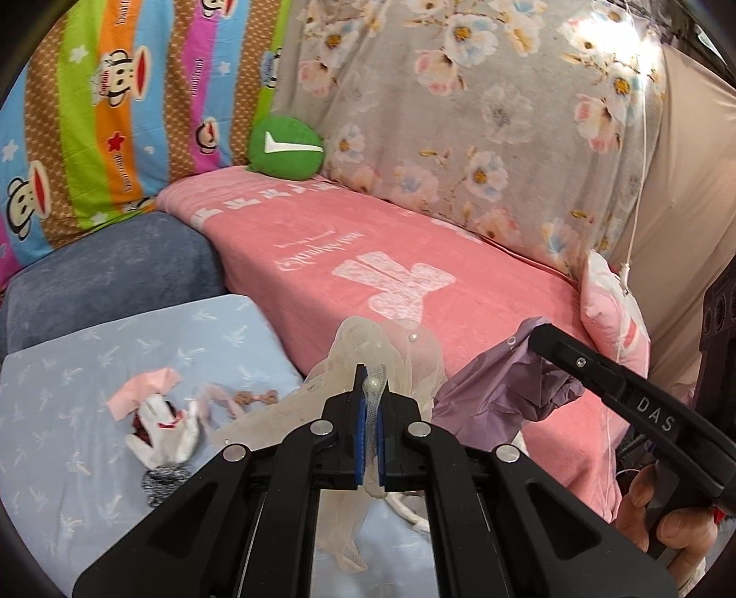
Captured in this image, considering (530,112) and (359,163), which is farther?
(359,163)

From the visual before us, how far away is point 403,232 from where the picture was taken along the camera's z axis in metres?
0.849

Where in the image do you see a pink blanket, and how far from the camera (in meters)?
(460,257), 0.797 meters

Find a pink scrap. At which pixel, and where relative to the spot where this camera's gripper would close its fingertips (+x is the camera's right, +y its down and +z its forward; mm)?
(142, 385), offset (-340, 89, 166)

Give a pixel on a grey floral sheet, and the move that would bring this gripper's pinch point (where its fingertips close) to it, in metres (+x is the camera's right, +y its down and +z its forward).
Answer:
(483, 115), offset (0.363, -0.651, 0.610)

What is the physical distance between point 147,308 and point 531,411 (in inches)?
30.98

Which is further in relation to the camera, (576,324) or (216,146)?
(216,146)

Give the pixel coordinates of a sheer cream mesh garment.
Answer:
[381, 349]

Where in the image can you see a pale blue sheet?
(69, 414)

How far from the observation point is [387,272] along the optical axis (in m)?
0.640

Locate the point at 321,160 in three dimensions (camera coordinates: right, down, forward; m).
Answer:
(-0.238, -0.637, 1.157)

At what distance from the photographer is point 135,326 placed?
380 millimetres

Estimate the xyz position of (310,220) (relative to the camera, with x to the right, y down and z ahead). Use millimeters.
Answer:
(-185, -234, 787)

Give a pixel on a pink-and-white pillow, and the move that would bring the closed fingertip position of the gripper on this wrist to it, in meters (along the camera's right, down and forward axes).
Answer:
(612, 317), offset (0.583, 0.005, 0.381)

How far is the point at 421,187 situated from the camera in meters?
1.004

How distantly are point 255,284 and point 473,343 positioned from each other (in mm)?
494

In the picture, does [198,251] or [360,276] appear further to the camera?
[198,251]

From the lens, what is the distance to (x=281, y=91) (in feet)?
3.147

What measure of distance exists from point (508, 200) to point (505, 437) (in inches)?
34.96

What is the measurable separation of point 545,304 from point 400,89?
0.880 m

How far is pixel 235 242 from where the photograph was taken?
2.066 ft

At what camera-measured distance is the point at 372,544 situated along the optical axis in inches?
9.19

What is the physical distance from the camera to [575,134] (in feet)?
2.021
